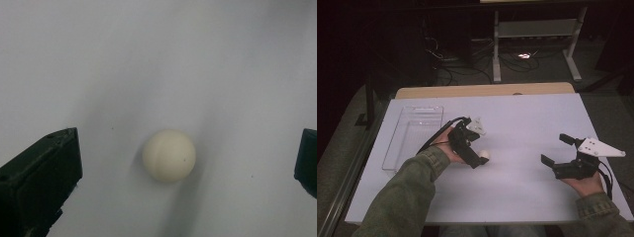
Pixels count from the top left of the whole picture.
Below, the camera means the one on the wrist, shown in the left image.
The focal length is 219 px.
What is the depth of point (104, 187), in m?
0.18
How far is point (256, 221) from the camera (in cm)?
16.6
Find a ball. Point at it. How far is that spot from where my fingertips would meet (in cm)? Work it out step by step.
Where the fingertips would meet: pixel (188, 133), depth ~ 11.2 cm
Ball: pixel (168, 154), depth ~ 14.7 cm
Ahead = object depth - fingertip depth = 14.7 - 11.2 = 3.5 cm
Right of the fingertips ~ -1.0 cm
Down from the fingertips ~ 1.6 cm
Total distance = sqrt(ahead**2 + right**2 + down**2) = sqrt(3.5**2 + (-1.0)**2 + 1.6**2) = 4.0 cm
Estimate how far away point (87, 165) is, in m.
0.19
